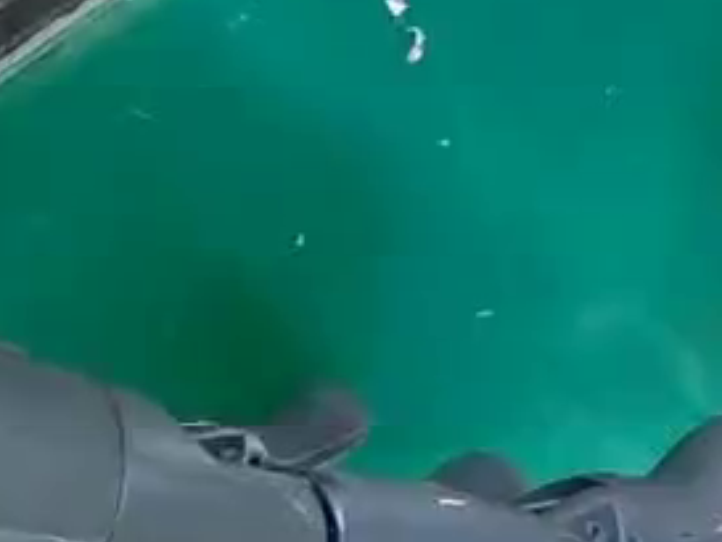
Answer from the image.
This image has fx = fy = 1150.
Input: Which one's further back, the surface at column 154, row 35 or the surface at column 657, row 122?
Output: surface at column 657, row 122
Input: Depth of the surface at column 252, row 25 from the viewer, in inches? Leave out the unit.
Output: 6.4
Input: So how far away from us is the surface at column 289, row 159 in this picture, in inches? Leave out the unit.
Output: 6.8
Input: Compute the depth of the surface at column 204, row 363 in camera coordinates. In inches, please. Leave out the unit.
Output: 6.8
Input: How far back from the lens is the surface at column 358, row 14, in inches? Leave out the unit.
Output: 6.8
